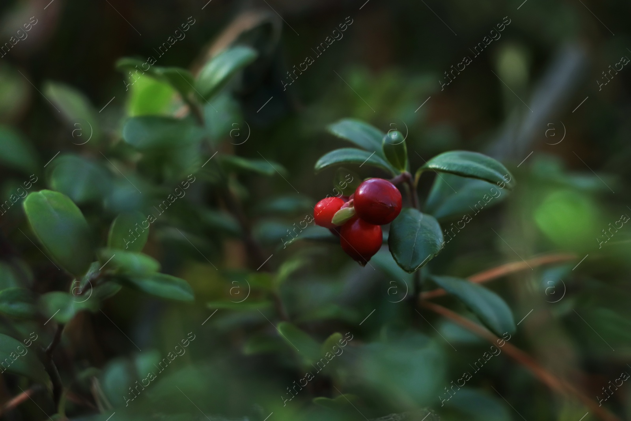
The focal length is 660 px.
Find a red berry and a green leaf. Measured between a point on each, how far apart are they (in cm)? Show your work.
Red berry: pixel (360, 240), depth: about 11.2 cm
Green leaf: pixel (470, 167), depth: about 11.3 cm
Difference across the image: about 2.2 cm
Depth difference = 11.3 - 11.2 = 0.1 cm
Straight-line distance = sqrt(difference across the image^2 + depth difference^2) = sqrt(2.2^2 + 0.1^2) = 2.2 cm
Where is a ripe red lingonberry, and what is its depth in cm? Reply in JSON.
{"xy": [377, 201], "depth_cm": 10.9}
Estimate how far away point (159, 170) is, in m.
0.167
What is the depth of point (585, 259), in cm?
16.6
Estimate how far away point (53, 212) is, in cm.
11.7
